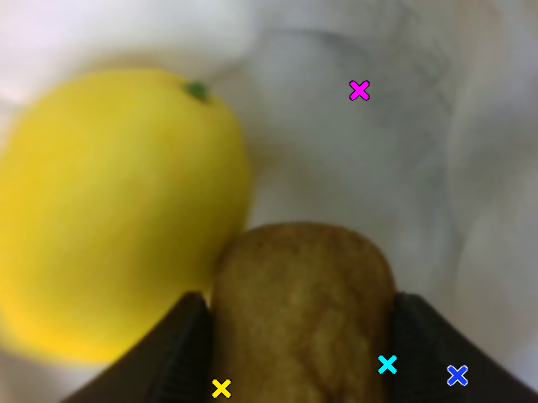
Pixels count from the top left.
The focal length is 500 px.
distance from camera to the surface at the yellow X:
10 cm
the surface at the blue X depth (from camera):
8 cm
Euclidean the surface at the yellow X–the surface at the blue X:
5 cm
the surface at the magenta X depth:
16 cm
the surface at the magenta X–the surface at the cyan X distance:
9 cm
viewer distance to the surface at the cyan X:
11 cm
